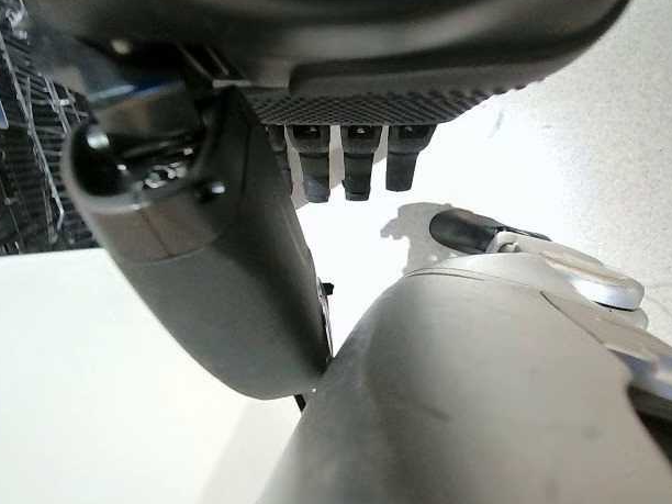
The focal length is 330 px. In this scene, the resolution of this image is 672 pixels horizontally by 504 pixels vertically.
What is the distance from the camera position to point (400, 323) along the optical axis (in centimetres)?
8.7

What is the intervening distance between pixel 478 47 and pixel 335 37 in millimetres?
25

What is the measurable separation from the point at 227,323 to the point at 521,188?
0.698 meters

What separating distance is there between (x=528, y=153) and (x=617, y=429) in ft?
2.239

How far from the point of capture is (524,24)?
0.054 meters

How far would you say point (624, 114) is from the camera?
0.590 metres

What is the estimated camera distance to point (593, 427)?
0.197 ft

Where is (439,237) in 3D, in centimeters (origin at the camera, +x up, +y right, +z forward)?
(2.7, 19.9, 63.9)

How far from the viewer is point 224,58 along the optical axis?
0.181 ft

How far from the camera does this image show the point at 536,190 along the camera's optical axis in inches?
24.96

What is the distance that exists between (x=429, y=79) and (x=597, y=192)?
2.352 feet

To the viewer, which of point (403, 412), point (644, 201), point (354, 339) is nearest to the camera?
point (403, 412)

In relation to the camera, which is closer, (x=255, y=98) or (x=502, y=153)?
(x=255, y=98)

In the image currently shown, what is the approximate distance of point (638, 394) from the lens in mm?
70

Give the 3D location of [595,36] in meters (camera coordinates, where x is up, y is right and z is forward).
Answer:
(0.038, 0.046, 0.059)

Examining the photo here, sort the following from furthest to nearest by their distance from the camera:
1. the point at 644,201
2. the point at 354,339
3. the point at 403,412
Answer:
the point at 644,201, the point at 354,339, the point at 403,412

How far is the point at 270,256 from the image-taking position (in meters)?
0.060

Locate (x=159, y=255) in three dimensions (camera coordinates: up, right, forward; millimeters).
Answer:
(-1, -28, 52)

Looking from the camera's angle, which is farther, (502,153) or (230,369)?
(502,153)

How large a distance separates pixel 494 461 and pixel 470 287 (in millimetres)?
55

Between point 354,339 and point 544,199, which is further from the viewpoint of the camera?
point 544,199

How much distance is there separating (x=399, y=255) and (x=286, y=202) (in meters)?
0.619

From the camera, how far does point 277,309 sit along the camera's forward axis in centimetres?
6.6
